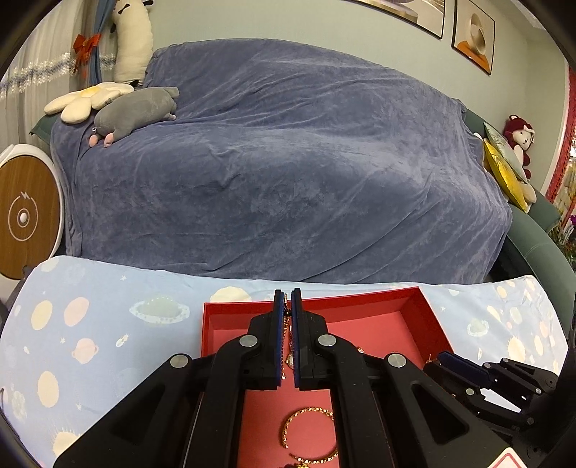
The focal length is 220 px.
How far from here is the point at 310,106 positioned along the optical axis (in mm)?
856

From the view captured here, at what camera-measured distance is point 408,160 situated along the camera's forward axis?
801 mm

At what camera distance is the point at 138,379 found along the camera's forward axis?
0.485 feet

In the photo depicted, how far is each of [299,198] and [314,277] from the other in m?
0.275

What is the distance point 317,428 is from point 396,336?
0.474ft

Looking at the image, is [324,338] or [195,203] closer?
[324,338]

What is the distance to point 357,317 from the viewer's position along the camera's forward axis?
0.242 meters

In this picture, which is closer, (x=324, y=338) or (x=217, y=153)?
(x=324, y=338)

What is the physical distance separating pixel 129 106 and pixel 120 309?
0.854 metres

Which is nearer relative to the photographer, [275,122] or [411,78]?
[275,122]

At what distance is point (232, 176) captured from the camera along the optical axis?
24.71 inches

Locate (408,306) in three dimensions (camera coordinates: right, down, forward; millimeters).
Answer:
(149, 80, 244)

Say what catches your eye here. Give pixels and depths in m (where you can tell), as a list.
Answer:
- red tray (425, 306): 0.216 m
- gold bangle chain (309, 435)

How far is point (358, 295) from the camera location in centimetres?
21.4

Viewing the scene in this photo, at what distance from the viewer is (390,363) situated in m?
0.064

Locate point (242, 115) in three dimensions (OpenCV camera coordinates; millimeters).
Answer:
(-209, -558, 859)

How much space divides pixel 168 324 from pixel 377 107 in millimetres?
1157

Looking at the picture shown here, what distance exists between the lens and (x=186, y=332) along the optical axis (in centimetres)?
20.1
